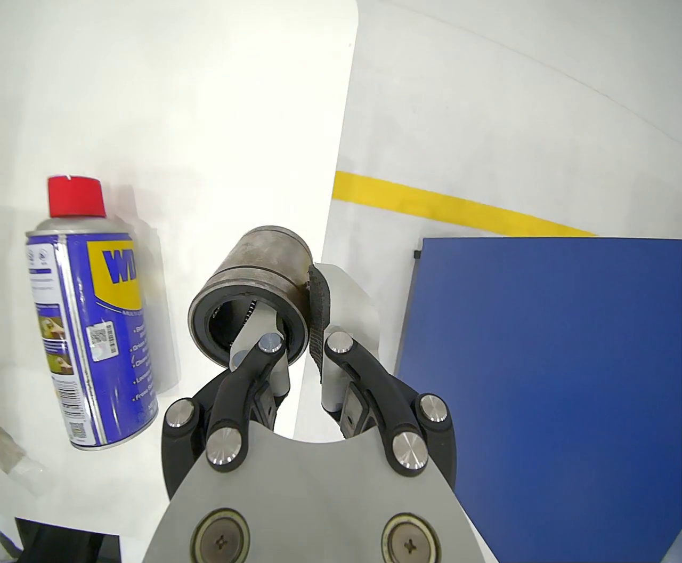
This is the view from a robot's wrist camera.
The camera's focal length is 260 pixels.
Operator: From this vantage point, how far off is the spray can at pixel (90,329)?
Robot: 16.5 centimetres
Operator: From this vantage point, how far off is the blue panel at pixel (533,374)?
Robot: 45.9 centimetres
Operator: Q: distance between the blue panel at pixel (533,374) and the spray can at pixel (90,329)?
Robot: 64.2 centimetres
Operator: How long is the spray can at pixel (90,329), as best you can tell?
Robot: 18.6 centimetres
